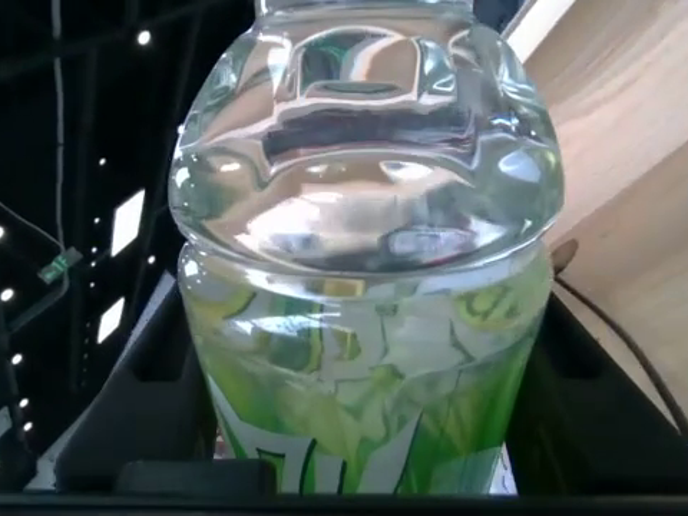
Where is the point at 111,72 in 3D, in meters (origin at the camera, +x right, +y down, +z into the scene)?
(-1.463, -1.169, 2.868)

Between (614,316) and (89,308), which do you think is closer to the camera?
(614,316)

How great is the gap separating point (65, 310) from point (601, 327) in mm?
4431

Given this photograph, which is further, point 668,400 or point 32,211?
point 32,211

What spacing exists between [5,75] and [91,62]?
50.3 centimetres

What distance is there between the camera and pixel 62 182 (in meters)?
3.08

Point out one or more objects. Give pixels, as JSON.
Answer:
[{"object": "bottle", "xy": [363, 287]}]

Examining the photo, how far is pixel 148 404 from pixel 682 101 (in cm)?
46.1

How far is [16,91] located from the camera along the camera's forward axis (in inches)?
95.60

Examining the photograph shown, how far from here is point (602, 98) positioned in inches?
16.18

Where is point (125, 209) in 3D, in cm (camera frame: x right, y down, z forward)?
(-181.2, -39.9, 380.7)

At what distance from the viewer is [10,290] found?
10.737 ft

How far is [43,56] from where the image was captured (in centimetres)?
243.9

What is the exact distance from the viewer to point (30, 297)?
11.473 ft

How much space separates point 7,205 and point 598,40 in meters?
3.37

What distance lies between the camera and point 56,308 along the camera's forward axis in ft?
12.54

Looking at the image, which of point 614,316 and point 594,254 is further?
point 594,254

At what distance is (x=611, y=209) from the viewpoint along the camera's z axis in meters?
0.45
